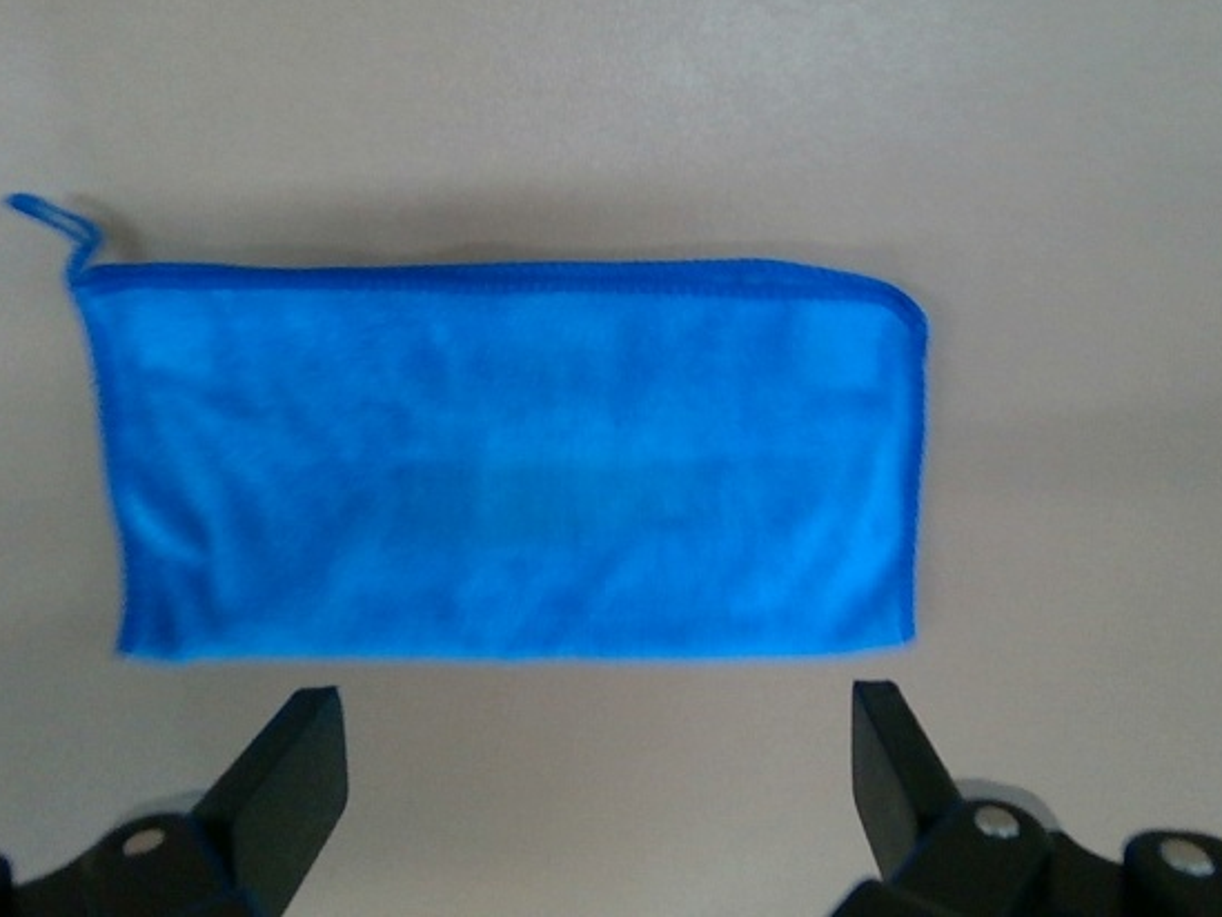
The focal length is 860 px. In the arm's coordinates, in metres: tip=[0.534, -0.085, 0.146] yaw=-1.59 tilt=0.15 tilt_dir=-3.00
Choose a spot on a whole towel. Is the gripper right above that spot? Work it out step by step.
Whole towel: at (506, 455)
Spot straight below the gripper: (610, 446)
Offset right in the image ~ -0.037 m
Offset up in the image ~ -0.003 m
Image right, in the arm's axes = (cos(yaw), sin(yaw)) = (cos(-1.59), sin(-1.59)) = (-0.019, -1.000)
Image up, in the arm's axes = (-sin(yaw), cos(yaw)) = (1.000, -0.019)
Move = offset right * image right + offset up * image up = -0.037 * (-0.019, -1.000) + (-0.003) * (1.000, -0.019) = (-0.002, 0.037) m
Goal = tip + move = (0.534, -0.085) + (-0.002, 0.037) = (0.532, -0.048) m
Distance to move = sqrt((-0.002)**2 + 0.037**2) = 0.037 m
Lined up (within 0.02 m)? 0.037 >= 0.02, so no
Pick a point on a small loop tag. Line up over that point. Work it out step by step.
Small loop tag: at (47, 214)
Spot straight below the gripper: (610, 446)
Offset right in the image ~ -0.183 m
Offset up in the image ~ 0.085 m
Image right, in the arm's axes = (cos(yaw), sin(yaw)) = (cos(-1.59), sin(-1.59)) = (-0.019, -1.000)
Image up, in the arm's axes = (-sin(yaw), cos(yaw)) = (1.000, -0.019)
Move = offset right * image right + offset up * image up = -0.183 * (-0.019, -1.000) + 0.085 * (1.000, -0.019) = (0.088, 0.181) m
Goal = tip + move = (0.534, -0.085) + (0.088, 0.181) = (0.622, 0.096) m
Distance to move = sqrt(0.088**2 + 0.181**2) = 0.201 m
Already lined up (within 0.02 m)? 0.201 >= 0.02, so no
